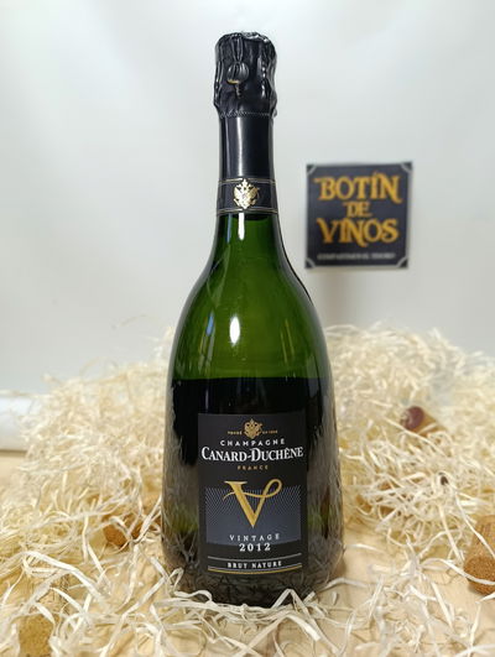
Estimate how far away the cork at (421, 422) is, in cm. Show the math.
Edges: (406, 409), (434, 432)
Actual span ≈ 3.4 cm
Apparent span = √((434 − 406)² + (432 − 409)²) = 36 px
Focal length ≈ 440 px
Distance = focal length × actual span ÷ apparent span = 440 × 3.4 ÷ 36 = 41.6 cm
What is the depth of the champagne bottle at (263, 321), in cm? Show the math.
Edges: (256, 32), (256, 607)
Actual span ≈ 32.6 cm
Apparent span = 607 − 32 = 575 px
Distance = focal length × actual span ÷ apparent span = 440 × 32.6 ÷ 575 = 24.9 cm
